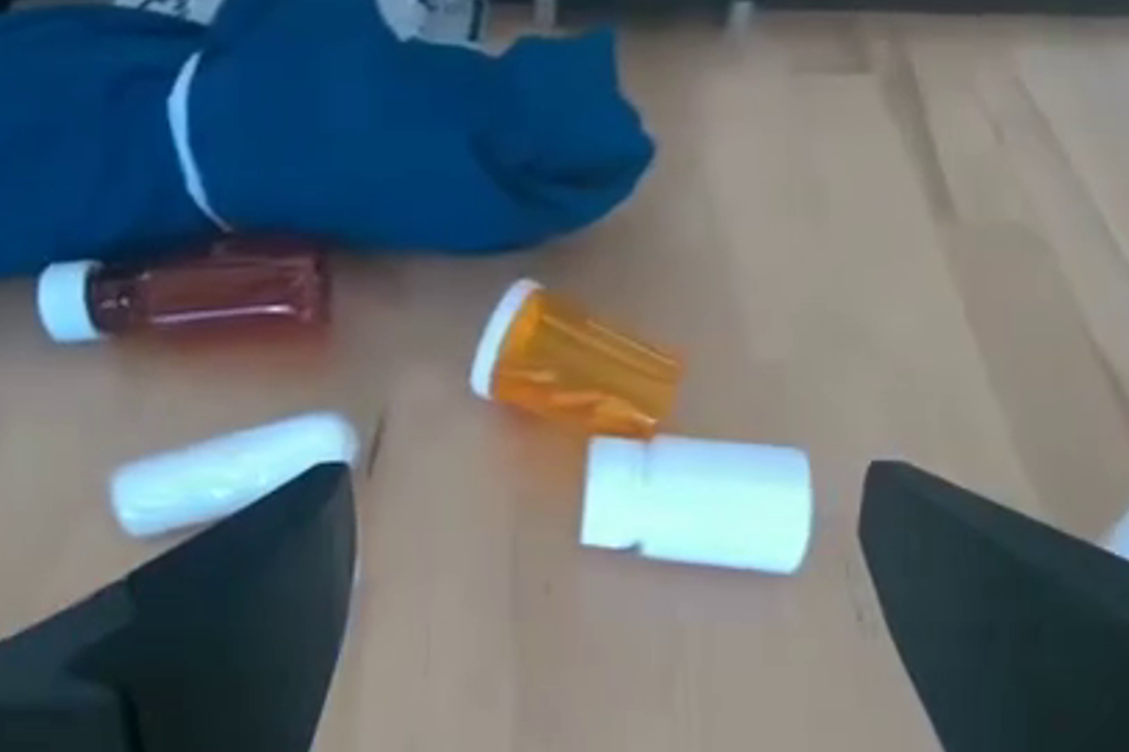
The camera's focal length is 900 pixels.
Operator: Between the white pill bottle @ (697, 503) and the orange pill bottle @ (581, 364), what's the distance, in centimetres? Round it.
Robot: Best guess: 7 cm.
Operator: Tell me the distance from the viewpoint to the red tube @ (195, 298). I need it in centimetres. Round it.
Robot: Maybe 34 cm.
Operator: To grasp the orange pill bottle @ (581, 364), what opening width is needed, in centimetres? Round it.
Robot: My estimate is 4 cm.
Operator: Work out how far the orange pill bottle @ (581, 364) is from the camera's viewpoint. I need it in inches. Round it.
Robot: About 13 in from the camera.
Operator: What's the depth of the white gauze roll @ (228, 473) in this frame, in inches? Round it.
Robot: It's about 12 in away.
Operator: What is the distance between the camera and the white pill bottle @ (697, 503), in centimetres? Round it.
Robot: 29 cm.
